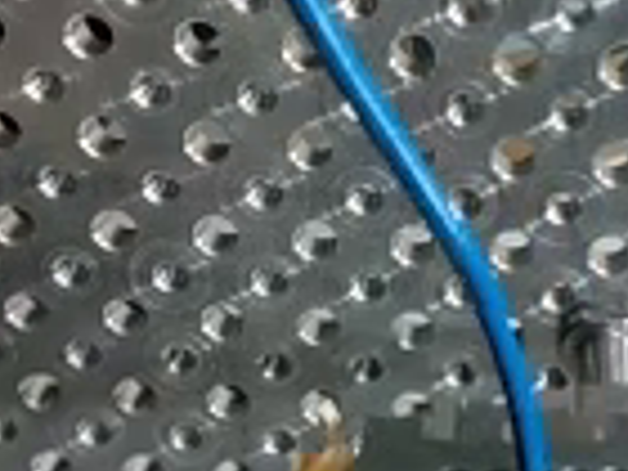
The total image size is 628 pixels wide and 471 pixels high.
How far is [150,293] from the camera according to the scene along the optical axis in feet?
0.96

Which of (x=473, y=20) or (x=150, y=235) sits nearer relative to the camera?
(x=473, y=20)

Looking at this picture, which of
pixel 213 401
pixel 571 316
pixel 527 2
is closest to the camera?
pixel 527 2

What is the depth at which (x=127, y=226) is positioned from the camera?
0.29 m

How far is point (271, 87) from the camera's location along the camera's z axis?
27.0cm

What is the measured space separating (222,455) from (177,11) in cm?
10.1

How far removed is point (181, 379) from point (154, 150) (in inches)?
2.09

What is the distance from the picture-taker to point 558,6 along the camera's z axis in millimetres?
252

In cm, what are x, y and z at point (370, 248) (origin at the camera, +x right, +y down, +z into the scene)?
(1.1, 0.3, 27.9)

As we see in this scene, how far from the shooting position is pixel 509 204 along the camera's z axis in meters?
0.27

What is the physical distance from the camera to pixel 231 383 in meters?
0.30

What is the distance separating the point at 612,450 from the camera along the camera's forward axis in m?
0.12

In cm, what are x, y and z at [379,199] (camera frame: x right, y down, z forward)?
(1.3, -0.7, 27.6)

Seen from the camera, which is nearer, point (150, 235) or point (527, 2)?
point (527, 2)

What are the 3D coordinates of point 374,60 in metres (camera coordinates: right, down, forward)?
(0.012, -0.033, 0.262)

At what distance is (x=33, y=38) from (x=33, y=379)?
7.8 centimetres

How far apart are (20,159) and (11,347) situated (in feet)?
0.15

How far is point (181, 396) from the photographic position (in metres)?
0.30

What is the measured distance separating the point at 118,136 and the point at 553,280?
0.09 metres

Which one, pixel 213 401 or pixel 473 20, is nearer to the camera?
pixel 473 20

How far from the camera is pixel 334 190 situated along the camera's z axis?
27.5 centimetres

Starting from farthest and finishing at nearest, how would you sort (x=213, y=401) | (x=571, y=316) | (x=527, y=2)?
1. (x=213, y=401)
2. (x=571, y=316)
3. (x=527, y=2)

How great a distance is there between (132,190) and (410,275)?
0.06 metres
